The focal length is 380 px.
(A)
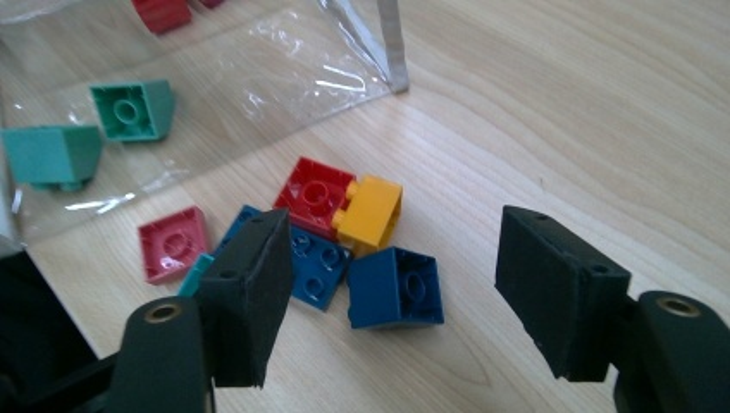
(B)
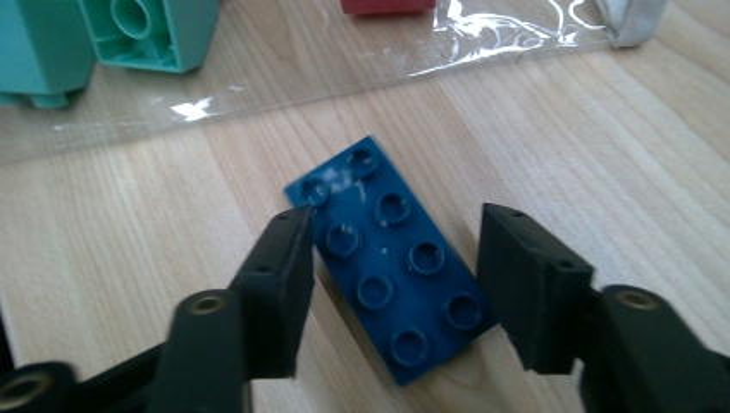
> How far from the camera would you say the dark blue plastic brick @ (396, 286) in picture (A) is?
15.8 centimeters
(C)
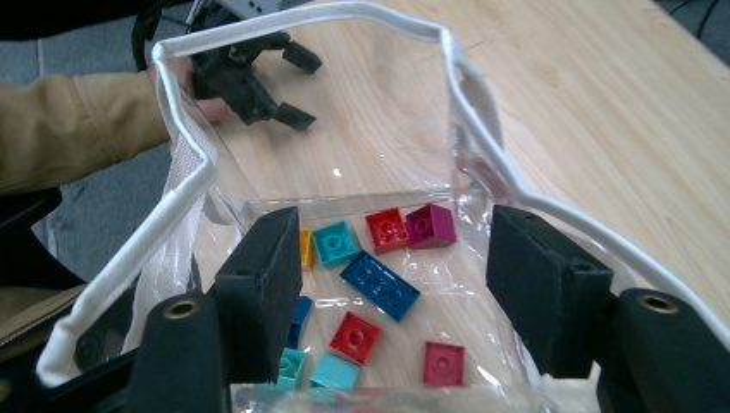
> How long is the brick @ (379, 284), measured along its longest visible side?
6.1 centimeters
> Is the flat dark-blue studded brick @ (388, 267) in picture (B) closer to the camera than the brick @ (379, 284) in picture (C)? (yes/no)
Yes
